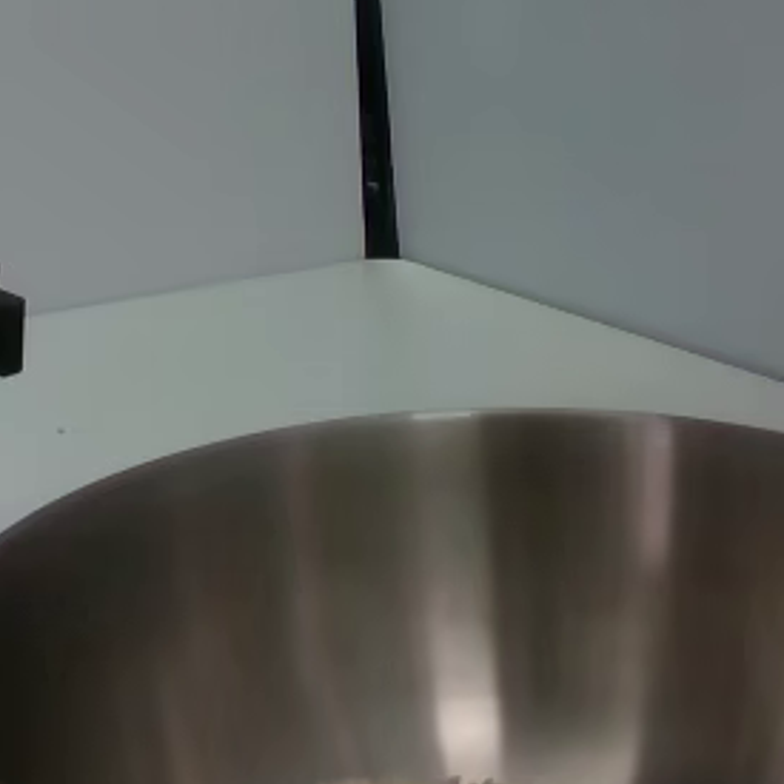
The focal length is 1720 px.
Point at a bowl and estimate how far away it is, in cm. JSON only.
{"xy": [654, 557], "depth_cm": 39.9}
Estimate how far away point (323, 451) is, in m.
0.415
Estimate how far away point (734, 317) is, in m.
0.758
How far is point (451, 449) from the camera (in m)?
0.418
